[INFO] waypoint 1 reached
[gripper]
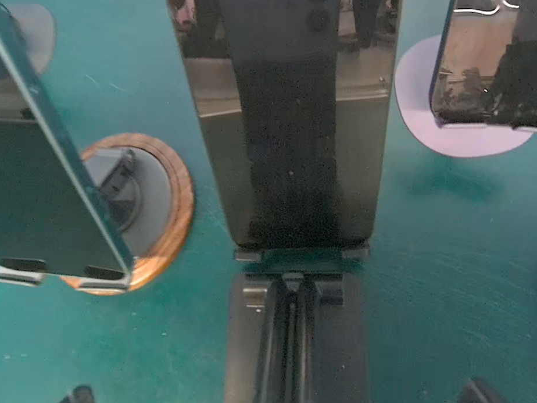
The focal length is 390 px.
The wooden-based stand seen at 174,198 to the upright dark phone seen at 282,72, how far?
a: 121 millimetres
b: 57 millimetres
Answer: a: 121 millimetres
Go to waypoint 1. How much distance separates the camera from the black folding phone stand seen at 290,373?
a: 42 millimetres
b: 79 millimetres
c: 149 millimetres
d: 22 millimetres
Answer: c: 149 millimetres
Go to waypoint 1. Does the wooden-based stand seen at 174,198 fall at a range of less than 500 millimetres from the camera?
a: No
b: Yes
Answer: b: Yes
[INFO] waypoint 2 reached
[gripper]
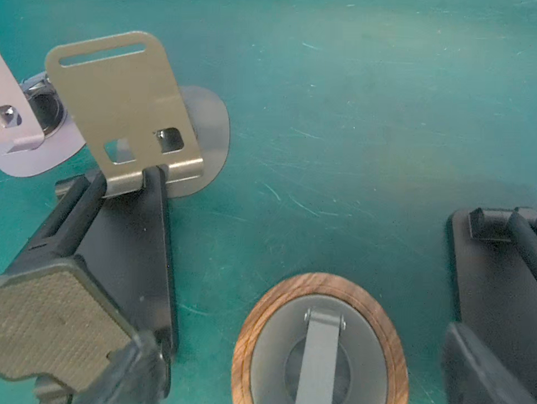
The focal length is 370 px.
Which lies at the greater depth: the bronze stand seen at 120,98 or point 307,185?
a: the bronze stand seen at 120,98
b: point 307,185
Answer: b: point 307,185
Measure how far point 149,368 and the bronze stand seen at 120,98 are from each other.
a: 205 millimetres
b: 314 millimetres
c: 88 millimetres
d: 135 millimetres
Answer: d: 135 millimetres
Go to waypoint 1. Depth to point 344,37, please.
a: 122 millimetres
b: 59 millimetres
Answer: a: 122 millimetres
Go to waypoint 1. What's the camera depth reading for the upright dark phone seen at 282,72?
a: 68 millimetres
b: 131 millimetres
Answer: b: 131 millimetres
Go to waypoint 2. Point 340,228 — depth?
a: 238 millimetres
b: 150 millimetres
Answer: a: 238 millimetres
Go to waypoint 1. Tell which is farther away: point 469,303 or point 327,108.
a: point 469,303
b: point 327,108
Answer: a: point 469,303
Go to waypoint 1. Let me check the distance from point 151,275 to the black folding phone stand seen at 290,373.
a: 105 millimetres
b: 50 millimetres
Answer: a: 105 millimetres
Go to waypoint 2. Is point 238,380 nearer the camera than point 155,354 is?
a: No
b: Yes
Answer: a: No
